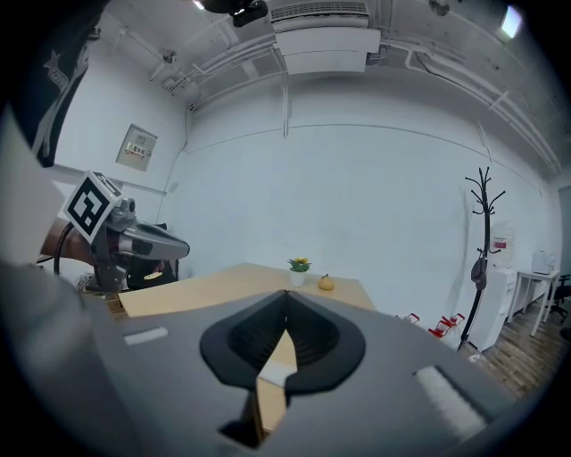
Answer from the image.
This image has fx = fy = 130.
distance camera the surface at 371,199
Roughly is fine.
about 1.0 m

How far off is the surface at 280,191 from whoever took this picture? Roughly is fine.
about 1.2 m

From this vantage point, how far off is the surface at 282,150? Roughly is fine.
about 1.2 m

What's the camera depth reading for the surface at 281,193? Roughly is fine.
about 1.2 m

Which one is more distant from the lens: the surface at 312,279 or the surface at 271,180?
the surface at 271,180

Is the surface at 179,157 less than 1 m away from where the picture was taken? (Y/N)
N

